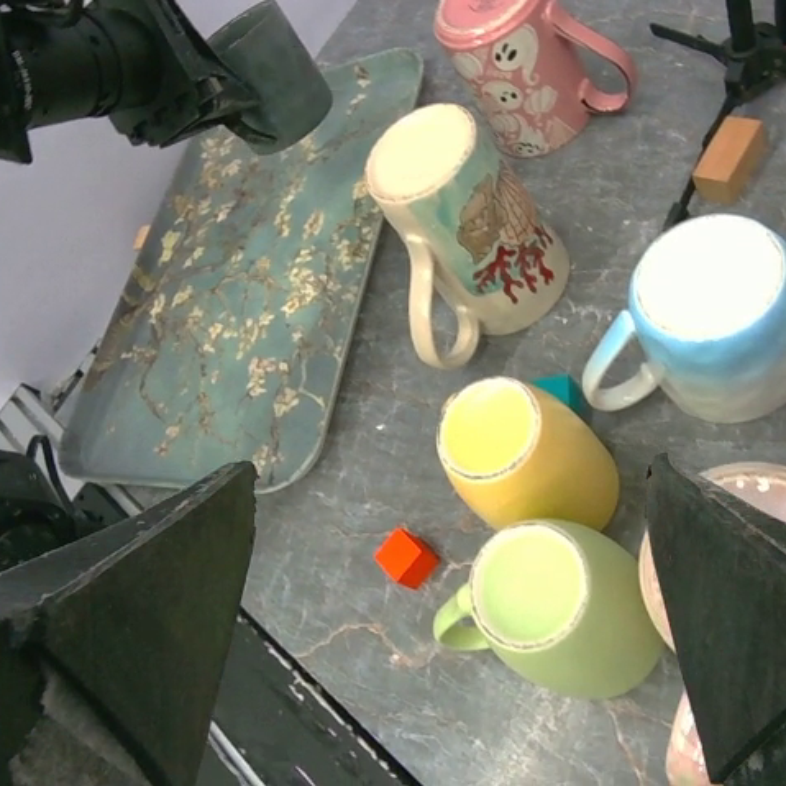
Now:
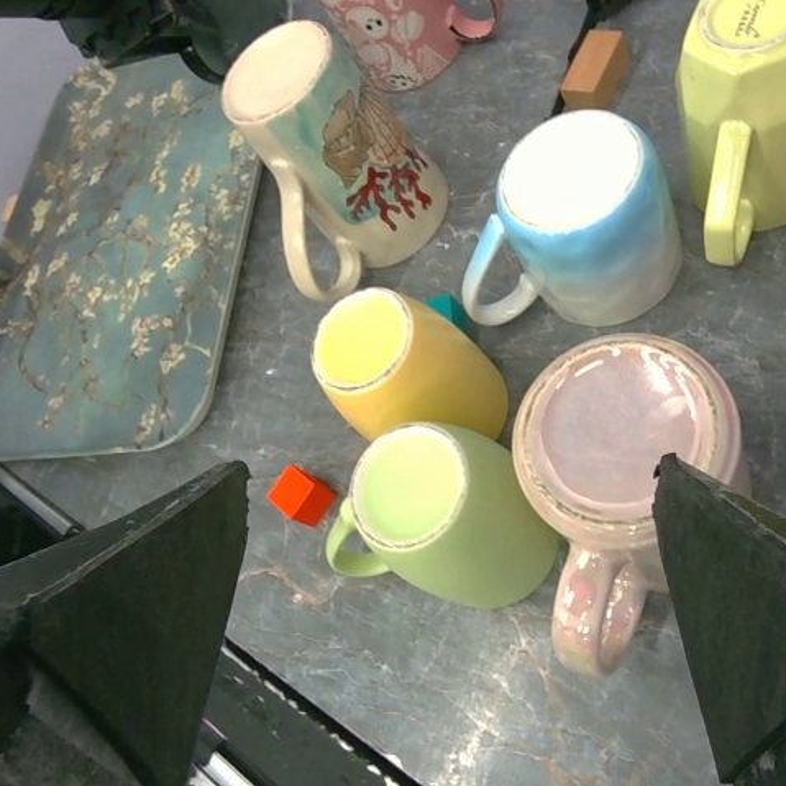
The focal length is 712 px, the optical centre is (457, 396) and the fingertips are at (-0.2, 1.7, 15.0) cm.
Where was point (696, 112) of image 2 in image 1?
out of view
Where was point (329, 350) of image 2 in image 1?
[455, 435]
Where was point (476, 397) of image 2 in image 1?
[591, 488]
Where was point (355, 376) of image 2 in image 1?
[480, 466]
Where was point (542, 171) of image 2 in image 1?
[679, 275]
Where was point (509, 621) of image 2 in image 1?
[607, 714]
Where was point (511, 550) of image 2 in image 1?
[617, 650]
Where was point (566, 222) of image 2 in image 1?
[701, 331]
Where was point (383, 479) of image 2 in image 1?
[504, 575]
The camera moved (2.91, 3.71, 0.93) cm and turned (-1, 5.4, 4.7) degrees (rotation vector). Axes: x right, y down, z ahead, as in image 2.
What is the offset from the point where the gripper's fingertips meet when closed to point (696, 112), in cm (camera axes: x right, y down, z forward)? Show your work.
In image 1: out of view, so can't triangulate
Depth by eye ≈ 33.9 cm
Right of the camera = (x − centre x) × depth ÷ focal length = (696 − 457) × 33.9 ÷ 712 = 11.4 cm
Down from the camera = (y − centre y) × depth ÷ focal length = (112 − 396) × 33.9 ÷ 712 = -13.5 cm
Offset = (right, down, depth) − fingertips = (11.4, -13.5, 33.9) − (-0.2, 1.7, 15.0) = (11.6, -15.2, 18.9) cm
Would closing now pinch that exact spot? no
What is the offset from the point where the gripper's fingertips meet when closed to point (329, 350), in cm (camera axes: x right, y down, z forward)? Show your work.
In image 1: (455, 435)
Lens distortion: small
With the camera's turn undone = (455, 435) rotated by (1, -5.4, -4.7) degrees = (390, 425)
Parallax in y = 425 − 350 = 75 px
Pixels from centre = 425 − 396 = 29 px
Depth = (focal length × move down − pixels from centre × move ahead) ÷ parallax = (712 × 3.71 − 29 × 0.93) ÷ 75 = (2641.52 − 26.97) ÷ 75 = 2614.55 ÷ 75 = 34.9 cm
Right of the camera = (x − centre x) × depth ÷ focal length = (329 − 457) × 34.9 ÷ 712 = -6.3 cm
Down from the camera = (y − centre y) × depth ÷ focal length = (350 − 396) × 34.9 ÷ 712 = -2.3 cm
Offset = (right, down, depth) − fingertips = (-6.3, -2.3, 34.9) − (-0.2, 1.7, 15.0) = (-6.1, -4.0, 19.9) cm
Would closing now pinch that exact spot? no
